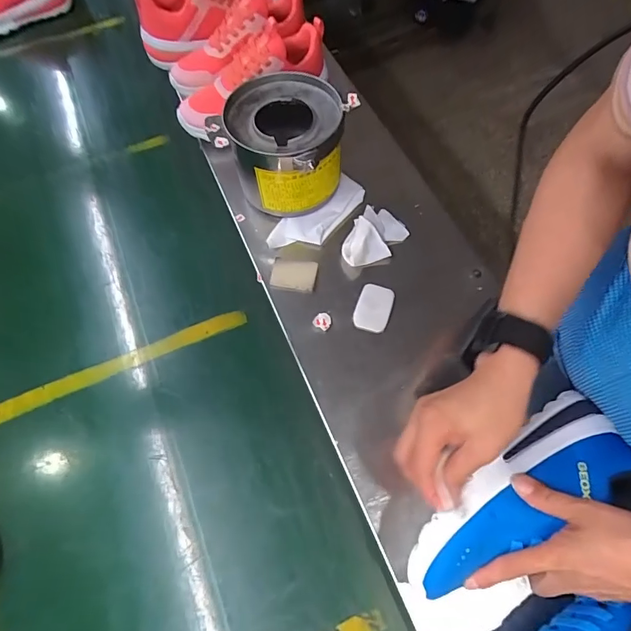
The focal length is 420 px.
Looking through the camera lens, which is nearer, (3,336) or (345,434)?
(345,434)

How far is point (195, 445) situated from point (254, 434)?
65 millimetres

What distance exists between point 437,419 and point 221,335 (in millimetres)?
300

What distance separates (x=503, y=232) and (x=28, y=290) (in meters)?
1.294

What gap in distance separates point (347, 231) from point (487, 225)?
99.9 cm

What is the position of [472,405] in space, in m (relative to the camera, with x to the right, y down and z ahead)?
(0.118, 0.068, 0.315)

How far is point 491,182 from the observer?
4.840 ft

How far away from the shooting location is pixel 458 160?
4.995 ft

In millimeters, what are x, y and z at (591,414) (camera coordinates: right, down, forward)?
(245, 87, 372)

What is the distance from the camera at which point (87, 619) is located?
399 millimetres

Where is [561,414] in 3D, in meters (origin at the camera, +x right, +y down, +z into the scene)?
(0.218, 0.088, 0.372)

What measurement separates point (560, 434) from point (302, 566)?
10.70 inches

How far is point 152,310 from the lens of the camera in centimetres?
55.2

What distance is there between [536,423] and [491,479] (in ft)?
0.225

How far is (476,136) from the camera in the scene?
5.245ft

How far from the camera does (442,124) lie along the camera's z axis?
158.3 cm

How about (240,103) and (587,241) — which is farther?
(240,103)

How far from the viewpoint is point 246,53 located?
567 mm

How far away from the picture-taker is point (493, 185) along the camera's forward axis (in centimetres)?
146.3

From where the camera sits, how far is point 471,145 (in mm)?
1568

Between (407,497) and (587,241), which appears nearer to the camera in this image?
(587,241)

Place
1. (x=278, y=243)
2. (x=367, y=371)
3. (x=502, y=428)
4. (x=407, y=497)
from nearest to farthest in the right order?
(x=502, y=428) → (x=407, y=497) → (x=367, y=371) → (x=278, y=243)

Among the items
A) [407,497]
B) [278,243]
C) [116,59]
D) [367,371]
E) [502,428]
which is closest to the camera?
[502,428]
